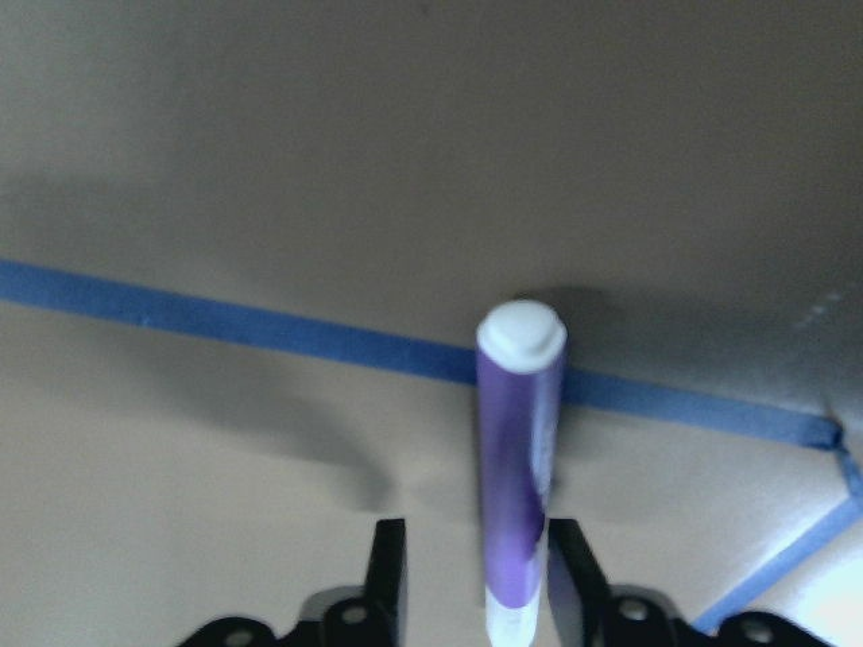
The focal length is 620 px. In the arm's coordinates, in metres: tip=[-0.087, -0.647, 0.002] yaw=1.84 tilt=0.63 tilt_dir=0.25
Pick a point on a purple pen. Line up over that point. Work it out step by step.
Purple pen: pixel (522, 336)
Where the gripper would land: (483, 546)
Offset right in the picture ~ 0.003 m
Offset up in the picture ~ 0.073 m
Picture right, in the arm's axes = (cos(yaw), sin(yaw)) = (cos(1.84), sin(1.84)) = (-0.266, 0.964)
Picture up, in the arm's axes = (-sin(yaw), cos(yaw)) = (-0.964, -0.266)
Move = offset right * picture right + offset up * picture up = 0.003 * (-0.266, 0.964) + 0.073 * (-0.964, -0.266) = (-0.071, -0.017) m
Target = tip + move = (-0.087, -0.647) + (-0.071, -0.017) = (-0.158, -0.664) m
Distance to move = sqrt((-0.071)**2 + (-0.017)**2) = 0.073 m
Already lined up (within 0.02 m)? 0.073 >= 0.02, so no
